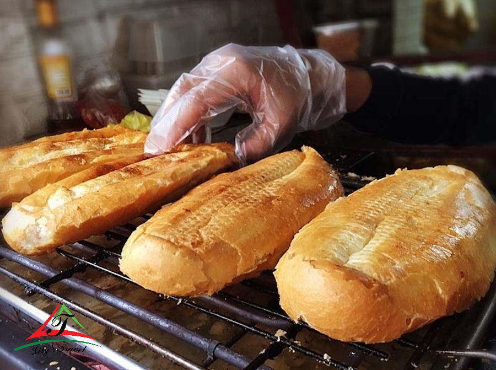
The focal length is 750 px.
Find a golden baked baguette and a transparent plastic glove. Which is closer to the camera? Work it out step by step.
Golden baked baguette: pixel (229, 224), depth ≈ 58.0 cm
Transparent plastic glove: pixel (255, 93), depth ≈ 76.9 cm
Compare the depths: 58.0 < 76.9
Closer to the camera: golden baked baguette
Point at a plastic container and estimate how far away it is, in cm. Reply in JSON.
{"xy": [347, 38], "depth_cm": 121.4}
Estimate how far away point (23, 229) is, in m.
0.608
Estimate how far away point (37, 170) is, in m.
0.675
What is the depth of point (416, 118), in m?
0.974
